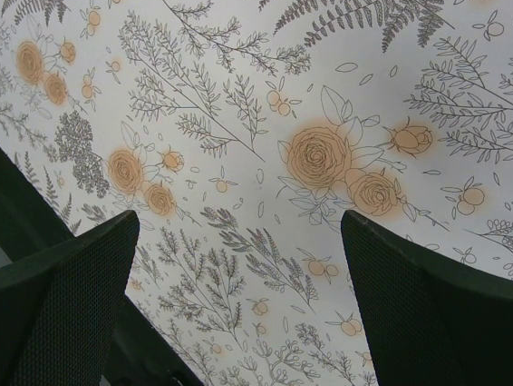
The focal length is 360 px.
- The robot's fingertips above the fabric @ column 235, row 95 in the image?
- Nope.
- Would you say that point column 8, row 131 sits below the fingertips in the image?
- Nope.
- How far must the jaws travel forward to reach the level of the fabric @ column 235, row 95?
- 0.117m.
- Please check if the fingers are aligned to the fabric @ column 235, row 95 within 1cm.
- nope
